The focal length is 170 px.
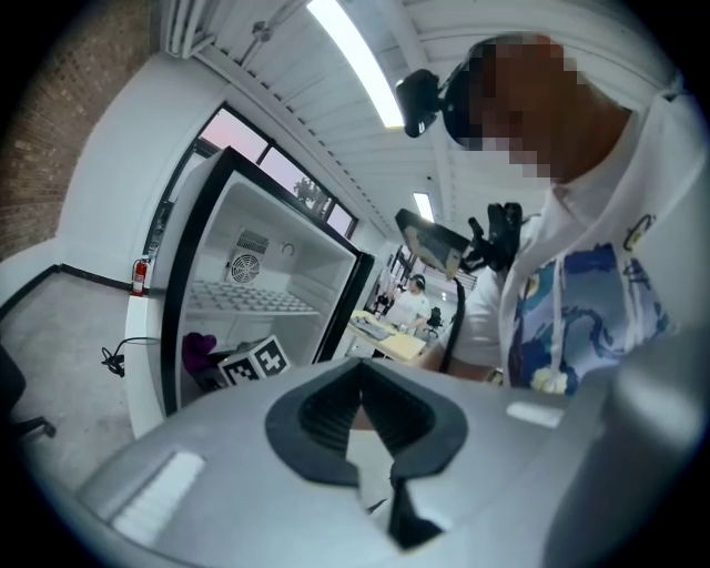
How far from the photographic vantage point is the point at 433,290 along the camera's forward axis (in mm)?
3954

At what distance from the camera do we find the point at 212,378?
8.05 inches

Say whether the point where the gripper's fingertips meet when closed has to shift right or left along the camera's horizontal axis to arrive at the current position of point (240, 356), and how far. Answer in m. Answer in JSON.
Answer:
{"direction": "left", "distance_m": 0.163}

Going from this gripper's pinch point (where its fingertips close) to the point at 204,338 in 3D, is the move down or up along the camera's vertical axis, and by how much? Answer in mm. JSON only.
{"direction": "down", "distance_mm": 59}

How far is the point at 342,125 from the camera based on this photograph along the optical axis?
1.53m

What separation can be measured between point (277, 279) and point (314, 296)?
0.402 ft

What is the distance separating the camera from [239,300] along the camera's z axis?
0.29 meters

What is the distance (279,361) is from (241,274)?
25.3cm

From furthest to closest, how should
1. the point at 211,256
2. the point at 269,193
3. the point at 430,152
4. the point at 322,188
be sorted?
the point at 322,188 > the point at 430,152 > the point at 211,256 > the point at 269,193

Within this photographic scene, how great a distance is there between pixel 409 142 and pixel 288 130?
1.47 meters

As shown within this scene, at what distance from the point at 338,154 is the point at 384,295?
3513 millimetres

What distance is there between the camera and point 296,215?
0.23 metres

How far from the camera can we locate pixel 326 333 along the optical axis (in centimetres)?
44.2

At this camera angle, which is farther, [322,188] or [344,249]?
[322,188]

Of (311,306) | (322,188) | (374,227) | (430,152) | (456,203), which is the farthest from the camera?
(374,227)

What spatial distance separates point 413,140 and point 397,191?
107.3cm

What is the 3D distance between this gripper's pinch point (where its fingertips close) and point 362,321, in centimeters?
147.9

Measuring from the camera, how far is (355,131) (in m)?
1.57

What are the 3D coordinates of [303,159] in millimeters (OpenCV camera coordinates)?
(-772, -1779, 2137)

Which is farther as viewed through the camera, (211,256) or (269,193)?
(211,256)

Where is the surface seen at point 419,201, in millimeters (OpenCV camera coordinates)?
(780, -929, 1848)

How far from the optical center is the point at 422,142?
53.45 inches

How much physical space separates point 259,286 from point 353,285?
0.26 m

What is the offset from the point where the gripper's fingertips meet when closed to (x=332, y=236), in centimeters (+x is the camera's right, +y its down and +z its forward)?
(-5.2, -13.4, 20.8)

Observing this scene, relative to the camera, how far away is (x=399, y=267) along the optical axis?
4.22 m

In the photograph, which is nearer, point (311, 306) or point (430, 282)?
point (311, 306)

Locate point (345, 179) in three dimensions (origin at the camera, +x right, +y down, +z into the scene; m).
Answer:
(-0.162, -1.677, 2.592)
